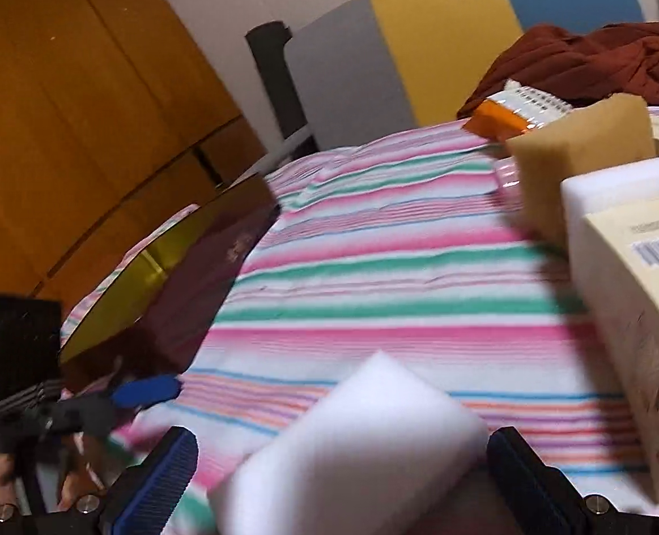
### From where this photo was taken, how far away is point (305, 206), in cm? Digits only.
39.4

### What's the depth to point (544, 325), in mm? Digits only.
135

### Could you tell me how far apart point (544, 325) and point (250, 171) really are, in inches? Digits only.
37.5

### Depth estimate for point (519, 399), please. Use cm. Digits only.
11.4

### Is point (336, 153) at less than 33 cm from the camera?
no

